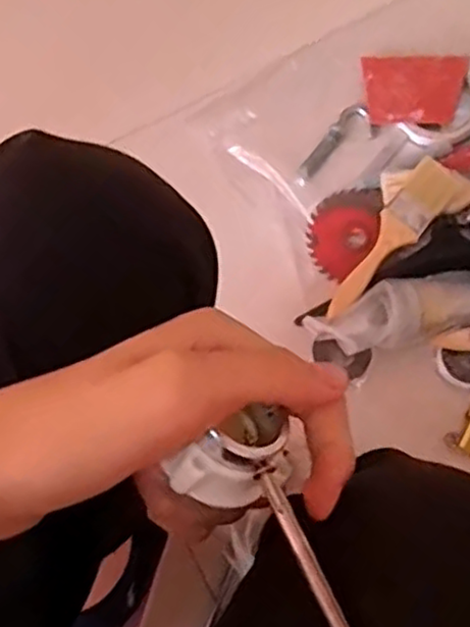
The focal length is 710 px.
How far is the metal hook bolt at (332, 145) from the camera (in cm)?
77.4
